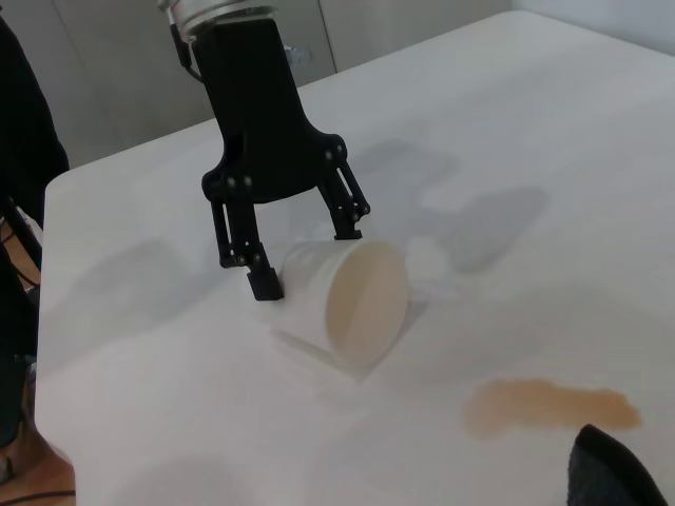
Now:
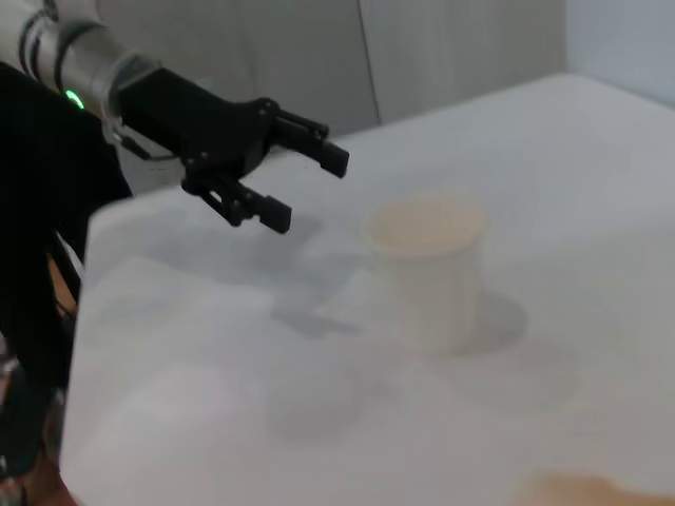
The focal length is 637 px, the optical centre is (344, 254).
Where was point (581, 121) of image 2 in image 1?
[526, 54]
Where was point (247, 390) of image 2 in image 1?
[213, 336]
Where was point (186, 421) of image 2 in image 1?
[156, 369]
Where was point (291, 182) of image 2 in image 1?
hidden
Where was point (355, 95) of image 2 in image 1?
[309, 44]
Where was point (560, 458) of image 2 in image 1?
[508, 369]
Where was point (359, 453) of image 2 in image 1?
[323, 383]
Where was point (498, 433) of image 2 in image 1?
[451, 353]
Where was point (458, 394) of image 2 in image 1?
[413, 322]
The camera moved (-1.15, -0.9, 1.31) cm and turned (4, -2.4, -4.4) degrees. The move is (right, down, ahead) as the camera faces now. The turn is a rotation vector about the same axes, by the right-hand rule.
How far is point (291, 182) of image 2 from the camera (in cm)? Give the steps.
Same point in image 1: hidden, so can't triangulate
Depth ≈ 65.8 cm
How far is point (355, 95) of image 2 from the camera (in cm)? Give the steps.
Same point in image 1: (309, 44)
Lens distortion: small
Corrected for the turn = (309, 44) rotated by (-4, 2.4, 4.4) degrees = (350, 91)
Shift in x = 350 - 355 = -5 px, too small to triangulate
Depth ≈ 183.6 cm
